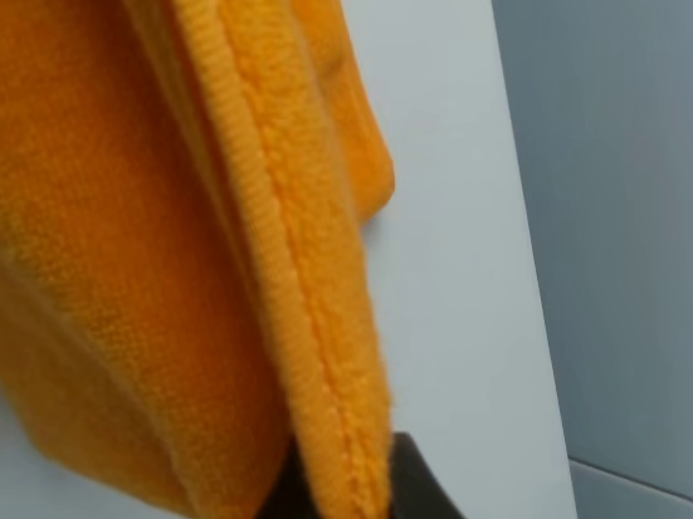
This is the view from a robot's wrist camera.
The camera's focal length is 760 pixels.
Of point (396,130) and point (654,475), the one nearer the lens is point (396,130).
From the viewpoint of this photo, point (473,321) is 0.370m away.
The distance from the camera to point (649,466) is 0.511m.
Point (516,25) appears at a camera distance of 0.439m.
